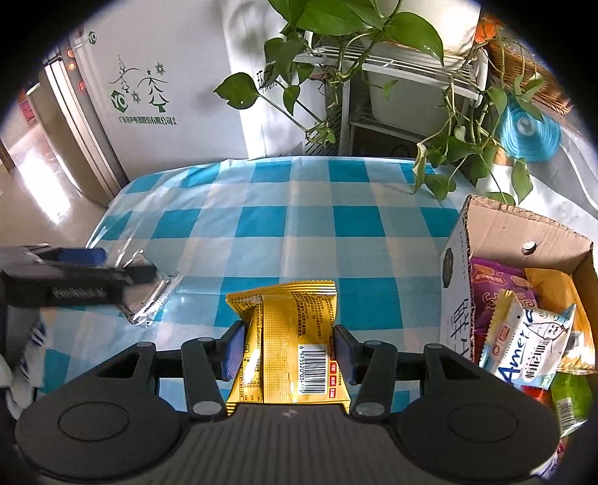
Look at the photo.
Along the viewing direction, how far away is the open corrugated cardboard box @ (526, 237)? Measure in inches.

The open corrugated cardboard box @ (526, 237) sits about 8.4 inches away.

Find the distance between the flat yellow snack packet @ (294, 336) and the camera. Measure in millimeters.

121 millimeters from the camera.

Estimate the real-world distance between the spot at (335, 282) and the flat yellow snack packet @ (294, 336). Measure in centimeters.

Looks like 14.9 centimeters.

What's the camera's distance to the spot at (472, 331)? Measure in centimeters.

15.5 centimeters or so.

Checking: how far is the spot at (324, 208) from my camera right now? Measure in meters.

Maybe 0.341 meters.

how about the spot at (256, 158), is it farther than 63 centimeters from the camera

No

